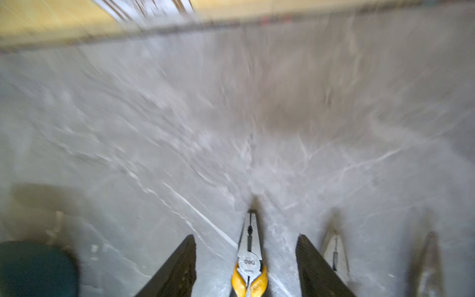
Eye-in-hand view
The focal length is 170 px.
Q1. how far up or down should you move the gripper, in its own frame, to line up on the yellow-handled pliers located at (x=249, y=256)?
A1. 5.9 centimeters down

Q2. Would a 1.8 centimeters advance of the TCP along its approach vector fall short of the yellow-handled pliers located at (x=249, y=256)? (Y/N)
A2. Y

